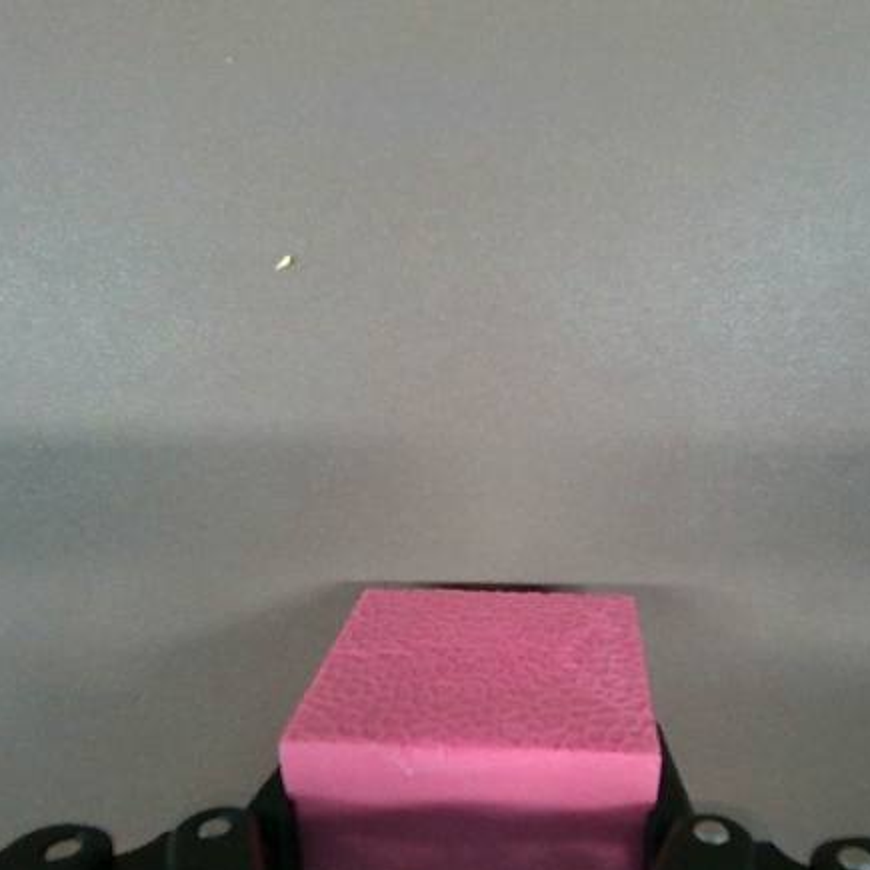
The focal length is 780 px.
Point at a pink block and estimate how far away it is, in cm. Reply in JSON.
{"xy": [473, 759], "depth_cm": 11.9}
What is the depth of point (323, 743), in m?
0.119
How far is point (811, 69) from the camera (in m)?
0.185
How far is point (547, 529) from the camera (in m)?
0.194
